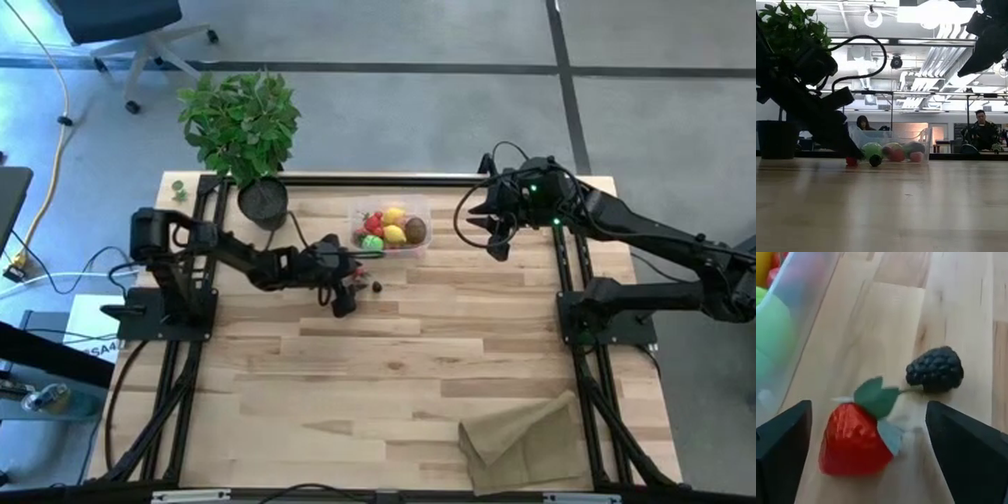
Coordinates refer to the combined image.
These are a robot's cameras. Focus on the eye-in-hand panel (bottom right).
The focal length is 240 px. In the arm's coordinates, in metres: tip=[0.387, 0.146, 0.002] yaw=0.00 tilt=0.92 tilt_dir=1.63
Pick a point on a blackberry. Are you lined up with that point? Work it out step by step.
Blackberry: pixel (934, 369)
Going straight down, the gripper lands at: (875, 413)
Error right in the image ≈ 0.029 m
Error up in the image ≈ 0.020 m
Image right, in the arm's axes = (cos(yaw), sin(yaw)) = (cos(0.00), sin(0.00)) = (1.000, 0.000)
Image up, in the arm's axes = (-sin(yaw), cos(yaw)) = (0.000, 1.000)
Move = error right * image right + error up * image up = 0.029 * (1.000, 0.000) + 0.020 * (0.000, 1.000) = (0.029, 0.020) m
Goal = tip + move = (0.387, 0.146) + (0.029, 0.020) = (0.416, 0.166) m
Length of the move = sqrt(0.029^2 + 0.020^2) = 0.035 m
Lined up (within 0.02 m)? 0.035 >= 0.02, so no
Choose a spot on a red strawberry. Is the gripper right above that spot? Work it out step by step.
Red strawberry: pixel (852, 439)
Going straight down, the gripper lands at: (875, 413)
Error right in the image ≈ -0.009 m
Error up in the image ≈ -0.015 m
Image right, in the arm's axes = (cos(yaw), sin(yaw)) = (cos(0.00), sin(0.00)) = (1.000, 0.000)
Image up, in the arm's axes = (-sin(yaw), cos(yaw)) = (0.000, 1.000)
Move = error right * image right + error up * image up = -0.009 * (1.000, 0.000) + (-0.015) * (0.000, 1.000) = (-0.009, -0.015) m
Goal = tip + move = (0.387, 0.146) + (-0.009, -0.015) = (0.378, 0.131) m
Length of the move = sqrt((-0.009)^2 + (-0.015)^2) = 0.017 m
Lined up (within 0.02 m)? 0.017 < 0.02, so yes
